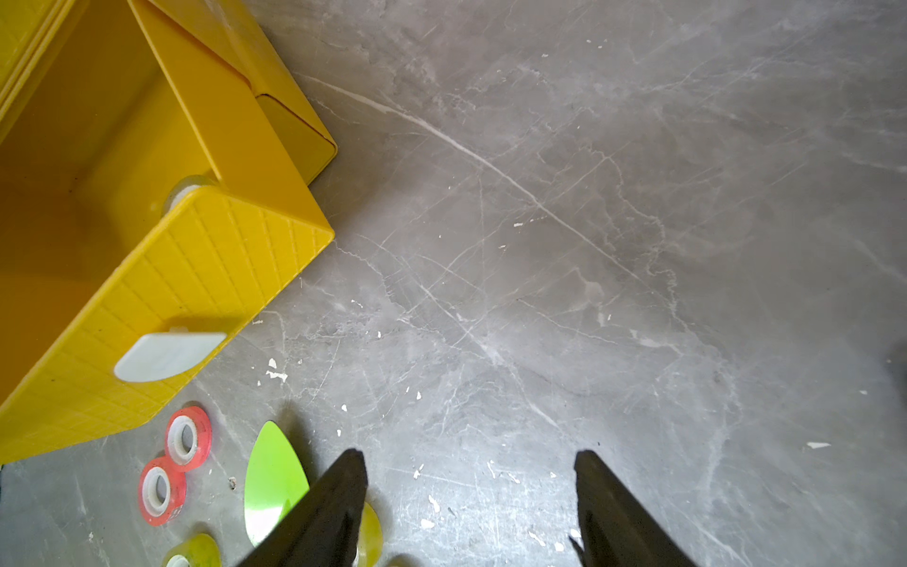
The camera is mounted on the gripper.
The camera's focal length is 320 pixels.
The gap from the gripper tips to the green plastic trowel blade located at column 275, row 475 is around 23.4 cm.
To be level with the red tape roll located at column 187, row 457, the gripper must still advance 12.8 cm.
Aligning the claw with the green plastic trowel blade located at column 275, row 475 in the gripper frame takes 15.0 cm left and 15.1 cm down.
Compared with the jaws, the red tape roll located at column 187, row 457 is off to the left.
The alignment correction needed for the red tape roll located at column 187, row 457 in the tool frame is 25.1 cm left and 17.1 cm down.
